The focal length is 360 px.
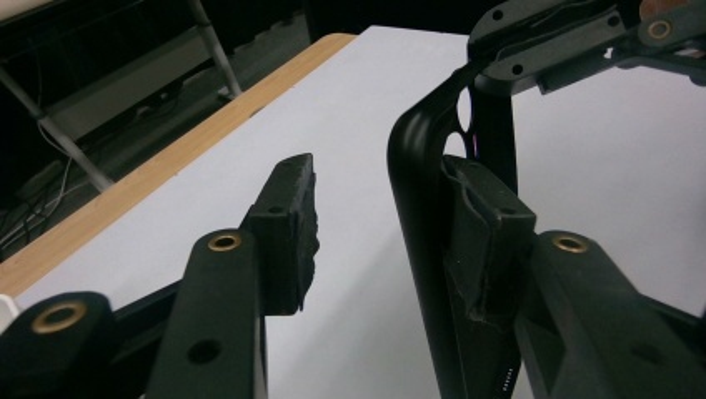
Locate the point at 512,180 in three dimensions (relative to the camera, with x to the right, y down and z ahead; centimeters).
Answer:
(6.9, -0.8, 15.4)

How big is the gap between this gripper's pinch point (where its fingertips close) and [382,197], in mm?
220

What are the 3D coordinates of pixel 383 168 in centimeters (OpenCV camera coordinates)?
(3.2, -3.0, 35.7)

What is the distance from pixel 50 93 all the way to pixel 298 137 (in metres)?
1.669

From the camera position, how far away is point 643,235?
0.259 meters

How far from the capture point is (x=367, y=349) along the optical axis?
238 millimetres

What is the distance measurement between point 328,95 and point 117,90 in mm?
1428

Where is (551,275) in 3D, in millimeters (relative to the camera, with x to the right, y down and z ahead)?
(37, 14, 67)

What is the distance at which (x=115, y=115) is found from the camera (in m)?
1.524

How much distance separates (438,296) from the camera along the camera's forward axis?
113 mm

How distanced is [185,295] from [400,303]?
0.212m

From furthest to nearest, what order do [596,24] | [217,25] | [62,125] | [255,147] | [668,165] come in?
1. [217,25]
2. [62,125]
3. [255,147]
4. [668,165]
5. [596,24]

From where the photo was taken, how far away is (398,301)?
0.257 metres

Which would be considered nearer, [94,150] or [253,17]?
[94,150]

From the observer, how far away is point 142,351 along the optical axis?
0.064 m

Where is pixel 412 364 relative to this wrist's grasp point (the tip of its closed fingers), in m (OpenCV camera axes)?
(0.028, 0.098, 0.114)

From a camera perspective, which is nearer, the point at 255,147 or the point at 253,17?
the point at 255,147

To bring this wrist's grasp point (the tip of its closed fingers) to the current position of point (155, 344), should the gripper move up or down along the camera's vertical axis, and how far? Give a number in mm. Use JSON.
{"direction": "down", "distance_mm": 20}

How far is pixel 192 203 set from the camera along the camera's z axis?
1.221 ft

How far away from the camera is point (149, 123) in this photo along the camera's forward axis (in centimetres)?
187.1

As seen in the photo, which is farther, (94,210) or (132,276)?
(94,210)

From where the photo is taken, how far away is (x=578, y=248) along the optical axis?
7.4cm

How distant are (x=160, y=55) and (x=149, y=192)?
143.1 centimetres

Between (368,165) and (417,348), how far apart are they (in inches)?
7.39

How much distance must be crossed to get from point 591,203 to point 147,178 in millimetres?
477

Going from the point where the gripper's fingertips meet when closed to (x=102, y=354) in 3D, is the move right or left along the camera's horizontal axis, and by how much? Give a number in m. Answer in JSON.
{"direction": "left", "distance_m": 0.051}

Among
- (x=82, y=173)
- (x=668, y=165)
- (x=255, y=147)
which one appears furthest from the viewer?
(x=82, y=173)
